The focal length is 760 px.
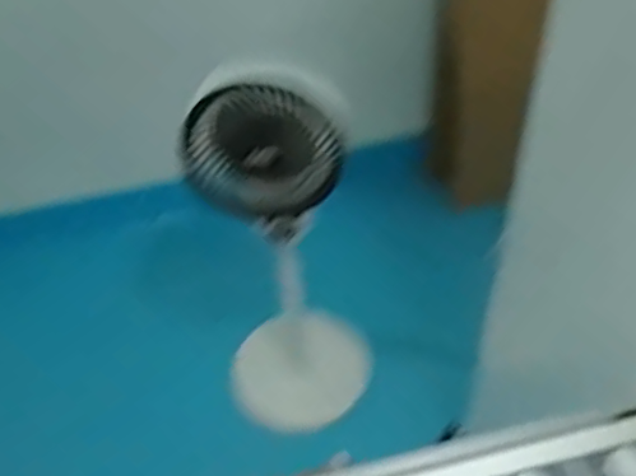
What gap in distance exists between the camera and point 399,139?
1.77 metres

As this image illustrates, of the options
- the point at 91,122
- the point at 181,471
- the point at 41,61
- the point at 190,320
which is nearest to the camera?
the point at 41,61

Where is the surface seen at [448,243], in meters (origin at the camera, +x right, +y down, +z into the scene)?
(0.322, 0.014, 1.889)

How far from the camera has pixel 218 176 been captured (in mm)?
1118

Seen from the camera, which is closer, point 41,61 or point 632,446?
point 41,61

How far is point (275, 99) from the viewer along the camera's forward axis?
1016mm

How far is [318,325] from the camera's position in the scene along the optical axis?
175.2 centimetres

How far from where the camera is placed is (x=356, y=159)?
5.656 feet

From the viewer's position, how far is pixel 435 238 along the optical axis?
186.6cm

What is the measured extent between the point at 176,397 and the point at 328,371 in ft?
1.93

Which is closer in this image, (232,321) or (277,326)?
(232,321)

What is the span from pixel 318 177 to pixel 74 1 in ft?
2.31

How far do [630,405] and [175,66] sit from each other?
0.53 meters

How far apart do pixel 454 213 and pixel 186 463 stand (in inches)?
37.28

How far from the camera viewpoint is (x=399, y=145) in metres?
1.77

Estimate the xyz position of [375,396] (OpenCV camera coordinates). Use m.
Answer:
(0.131, 0.364, 1.745)

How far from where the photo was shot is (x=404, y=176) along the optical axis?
1.79 meters

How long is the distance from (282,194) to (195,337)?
249mm

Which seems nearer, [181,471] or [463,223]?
[181,471]

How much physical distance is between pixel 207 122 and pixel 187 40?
38.8cm

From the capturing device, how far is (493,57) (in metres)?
1.71

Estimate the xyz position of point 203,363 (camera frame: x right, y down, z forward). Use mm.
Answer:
(-172, 188, 1143)

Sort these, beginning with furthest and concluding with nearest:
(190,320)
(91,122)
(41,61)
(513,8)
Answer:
(513,8), (190,320), (91,122), (41,61)
